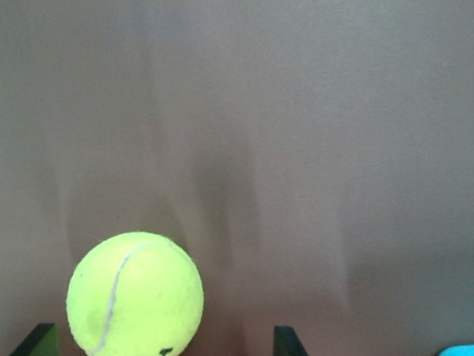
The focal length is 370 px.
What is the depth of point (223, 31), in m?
0.19
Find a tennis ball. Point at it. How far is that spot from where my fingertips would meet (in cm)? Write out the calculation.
Where the fingertips would meet: pixel (169, 334), depth ≈ 16.4 cm
Tennis ball: pixel (135, 296), depth ≈ 15.4 cm
Forward = object depth - fingertip depth = 15.4 - 16.4 = -1.0 cm
Right of the fingertips ≈ -1.3 cm
Down from the fingertips ≈ -2.0 cm
Straight-line distance = sqrt(forward^2 + right^2 + down^2) = sqrt((-1.0)^2 + (-1.3)^2 + (-2.0)^2) = 2.6 cm
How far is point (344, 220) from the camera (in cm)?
19.3
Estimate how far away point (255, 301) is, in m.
0.20
